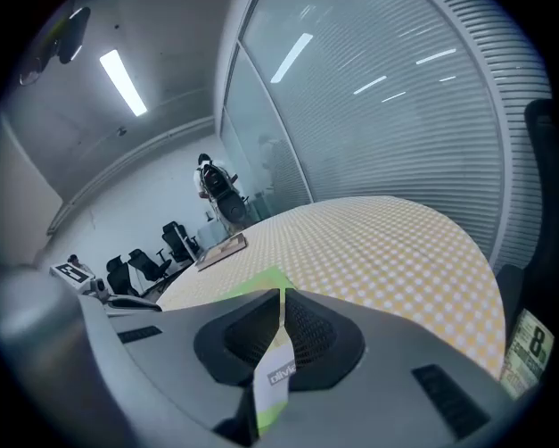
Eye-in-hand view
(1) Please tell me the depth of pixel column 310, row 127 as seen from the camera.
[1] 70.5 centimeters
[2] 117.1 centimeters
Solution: 1
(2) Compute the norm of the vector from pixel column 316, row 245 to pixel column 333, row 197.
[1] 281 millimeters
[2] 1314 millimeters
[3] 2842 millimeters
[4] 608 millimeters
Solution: 4
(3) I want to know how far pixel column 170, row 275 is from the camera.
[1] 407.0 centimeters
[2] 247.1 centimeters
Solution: 2
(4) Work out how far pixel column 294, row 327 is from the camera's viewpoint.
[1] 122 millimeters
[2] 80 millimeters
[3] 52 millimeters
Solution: 2
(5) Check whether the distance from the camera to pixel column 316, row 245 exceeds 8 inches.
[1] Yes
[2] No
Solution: 1
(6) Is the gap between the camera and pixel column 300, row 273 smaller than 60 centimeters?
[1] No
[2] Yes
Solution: 2
